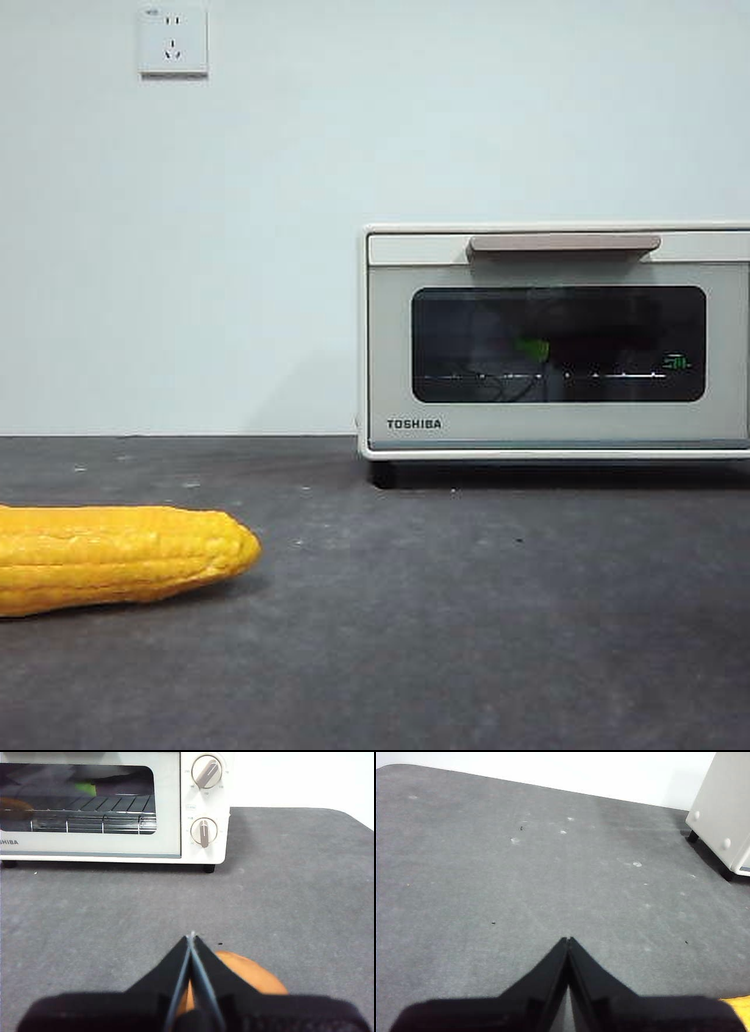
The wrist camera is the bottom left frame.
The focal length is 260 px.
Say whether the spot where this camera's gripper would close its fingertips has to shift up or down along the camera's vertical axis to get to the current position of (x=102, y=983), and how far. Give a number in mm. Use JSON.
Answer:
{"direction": "down", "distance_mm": 60}

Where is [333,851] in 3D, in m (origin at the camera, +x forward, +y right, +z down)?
(0.504, 0.269, -0.077)

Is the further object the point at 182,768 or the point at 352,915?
the point at 352,915

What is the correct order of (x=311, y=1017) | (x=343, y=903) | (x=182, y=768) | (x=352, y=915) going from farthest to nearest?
(x=343, y=903) > (x=352, y=915) > (x=182, y=768) > (x=311, y=1017)

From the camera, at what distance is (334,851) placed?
50.4 cm

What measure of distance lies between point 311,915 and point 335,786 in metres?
0.52

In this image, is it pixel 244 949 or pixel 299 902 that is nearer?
pixel 244 949

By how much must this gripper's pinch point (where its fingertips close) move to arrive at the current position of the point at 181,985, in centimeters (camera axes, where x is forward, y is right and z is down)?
(-3.9, -0.4, 0.8)

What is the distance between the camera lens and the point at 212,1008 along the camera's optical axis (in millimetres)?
79

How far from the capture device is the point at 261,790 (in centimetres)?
70.5

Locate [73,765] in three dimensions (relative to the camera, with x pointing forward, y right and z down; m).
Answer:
(0.319, -0.143, -0.151)

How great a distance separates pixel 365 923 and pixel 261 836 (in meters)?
0.28

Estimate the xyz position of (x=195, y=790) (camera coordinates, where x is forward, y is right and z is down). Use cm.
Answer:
(33.1, 0.5, -12.6)

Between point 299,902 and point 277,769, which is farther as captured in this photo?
point 277,769

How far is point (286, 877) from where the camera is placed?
1.368 feet

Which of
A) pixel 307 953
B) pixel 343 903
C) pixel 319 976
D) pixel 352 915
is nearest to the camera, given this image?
pixel 319 976

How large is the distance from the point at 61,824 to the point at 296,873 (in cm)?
36.1

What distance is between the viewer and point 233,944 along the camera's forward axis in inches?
11.54

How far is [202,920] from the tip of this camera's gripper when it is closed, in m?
0.19

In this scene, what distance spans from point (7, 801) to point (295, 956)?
15.86 inches

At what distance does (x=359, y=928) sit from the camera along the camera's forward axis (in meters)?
0.32

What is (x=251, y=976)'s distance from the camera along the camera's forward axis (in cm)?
18.8

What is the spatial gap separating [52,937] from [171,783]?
230 millimetres

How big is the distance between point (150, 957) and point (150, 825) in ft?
0.60

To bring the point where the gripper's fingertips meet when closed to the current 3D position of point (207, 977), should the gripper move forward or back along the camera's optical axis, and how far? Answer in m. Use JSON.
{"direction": "back", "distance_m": 0.045}

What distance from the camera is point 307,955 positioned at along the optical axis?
0.28 metres

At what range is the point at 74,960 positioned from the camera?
0.27 m
